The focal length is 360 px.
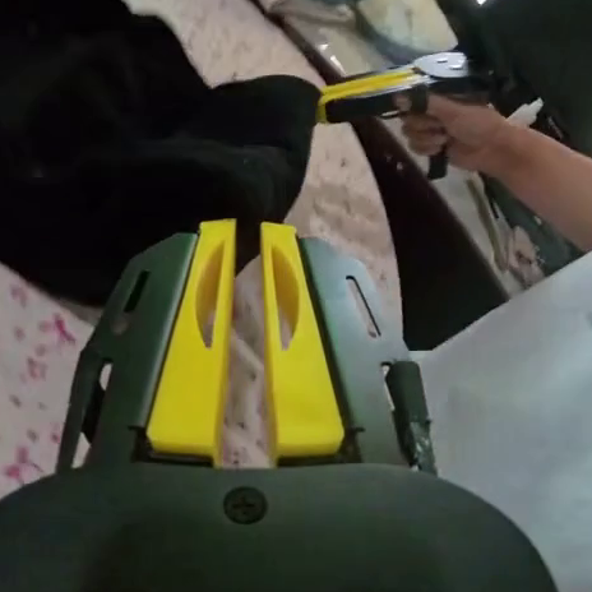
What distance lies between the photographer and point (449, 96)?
0.233m

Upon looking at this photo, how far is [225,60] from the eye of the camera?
1.143 ft

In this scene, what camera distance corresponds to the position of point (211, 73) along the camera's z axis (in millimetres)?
324

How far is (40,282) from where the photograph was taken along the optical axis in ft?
0.499

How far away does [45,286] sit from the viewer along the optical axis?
15.3 centimetres
